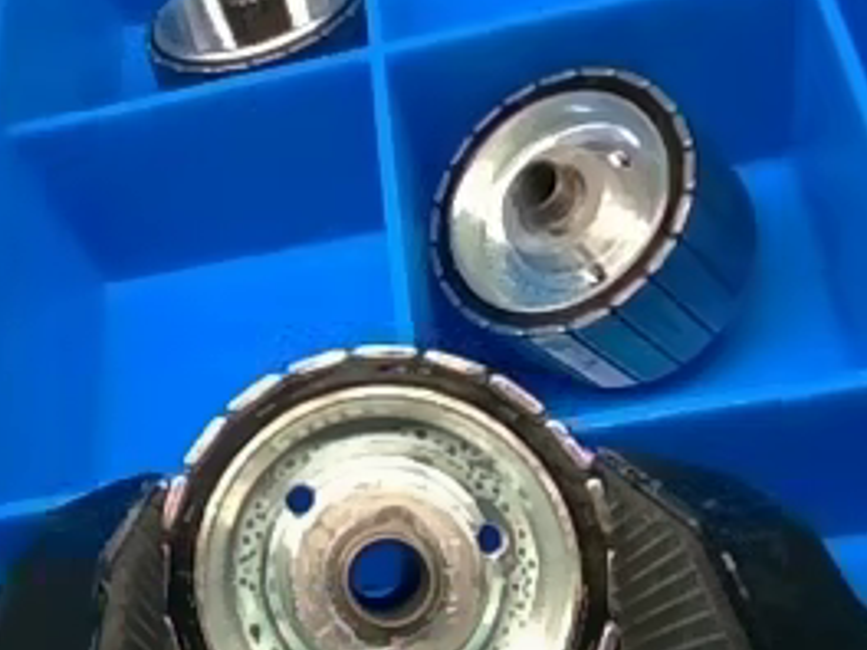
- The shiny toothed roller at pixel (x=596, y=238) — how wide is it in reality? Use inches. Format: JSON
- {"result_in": 1.5}
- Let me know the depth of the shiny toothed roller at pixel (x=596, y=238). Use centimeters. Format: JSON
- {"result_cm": 14.6}
